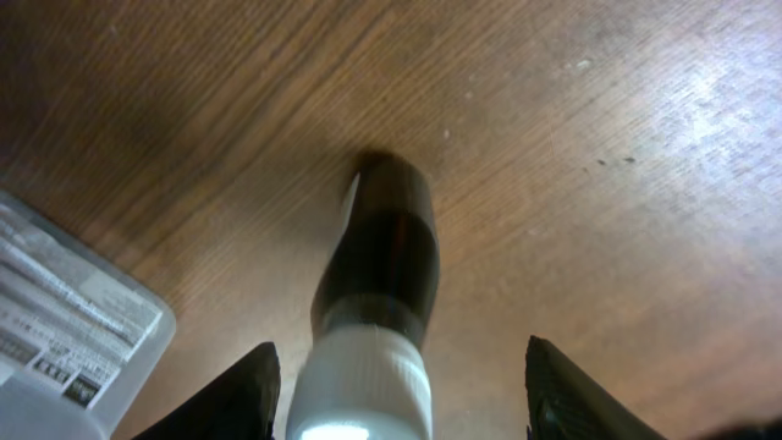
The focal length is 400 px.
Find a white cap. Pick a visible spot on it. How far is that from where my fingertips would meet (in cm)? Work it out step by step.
Where the fingertips would meet: at (386, 364), depth ≈ 9.5 cm
White cap: at (362, 395), depth ≈ 7.4 cm
Ahead = object depth - fingertip depth = 7.4 - 9.5 = -2.1 cm
Right of the fingertips ≈ -0.5 cm
Down from the fingertips ≈ -0.2 cm
Distance = √(ahead² + right² + down²) = √((-2.1)² + (-0.5)² + (-0.2)²) = 2.2 cm
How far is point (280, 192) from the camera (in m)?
0.173
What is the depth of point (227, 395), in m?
0.067
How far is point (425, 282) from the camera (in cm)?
11.0
